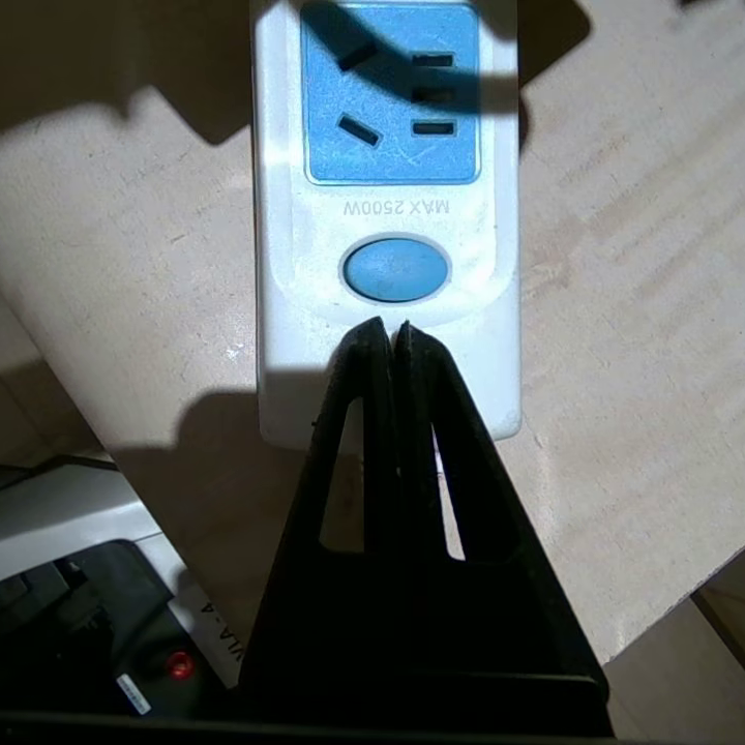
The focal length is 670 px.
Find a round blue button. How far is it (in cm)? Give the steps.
Pixel: (396, 269)
Opposite edges: (343, 270), (448, 270)
Size in pixels = 448 - 343 = 105 px
True size ≈ 2.1 cm
Distance from the camera = focal length * true size / size in pixels = 670 * 2.1 / 105 = 13.4 cm
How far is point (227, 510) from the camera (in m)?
0.161
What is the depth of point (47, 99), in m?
0.164
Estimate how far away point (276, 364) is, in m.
0.133
